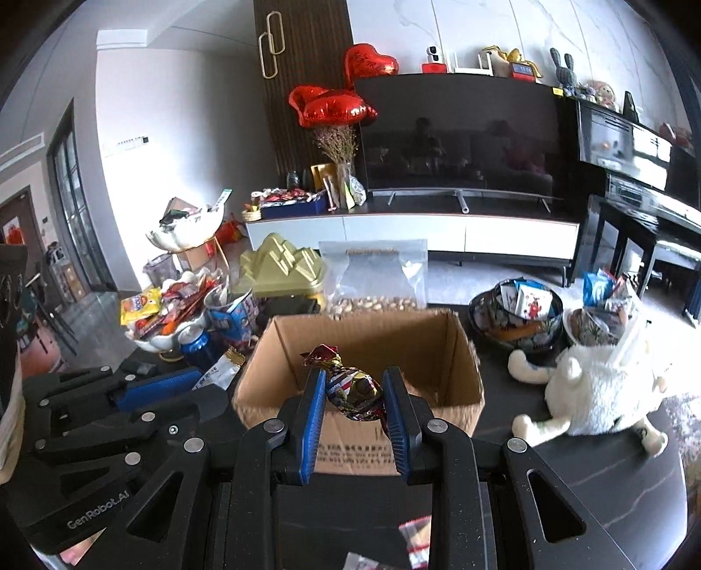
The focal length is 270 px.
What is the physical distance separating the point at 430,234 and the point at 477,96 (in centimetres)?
86.2

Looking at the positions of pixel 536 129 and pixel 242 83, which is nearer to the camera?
pixel 536 129

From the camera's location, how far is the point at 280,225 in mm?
1487

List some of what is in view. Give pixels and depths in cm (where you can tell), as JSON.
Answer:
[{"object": "dark foil-wrapped candy", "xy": [350, 386], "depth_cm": 11.2}, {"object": "white plush toy", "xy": [596, 390]}, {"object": "gold box", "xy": [280, 267], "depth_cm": 51.4}]

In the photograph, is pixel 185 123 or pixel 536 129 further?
pixel 185 123

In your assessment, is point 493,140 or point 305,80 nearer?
point 493,140

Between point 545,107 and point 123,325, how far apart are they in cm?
202.0

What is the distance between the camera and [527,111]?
38.72 inches

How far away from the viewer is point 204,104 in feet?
6.48

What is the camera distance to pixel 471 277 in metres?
1.39

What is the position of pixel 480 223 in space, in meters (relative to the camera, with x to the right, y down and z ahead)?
(0.626, -0.390, 1.201)

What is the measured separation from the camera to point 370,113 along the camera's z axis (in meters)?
1.26

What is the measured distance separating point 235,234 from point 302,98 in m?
1.67

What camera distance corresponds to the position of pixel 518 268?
141.1 cm

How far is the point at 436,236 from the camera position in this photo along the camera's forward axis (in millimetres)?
1315

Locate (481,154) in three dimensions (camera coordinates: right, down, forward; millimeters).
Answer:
(715, -837, 1243)

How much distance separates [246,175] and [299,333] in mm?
3264

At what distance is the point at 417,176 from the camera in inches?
56.57
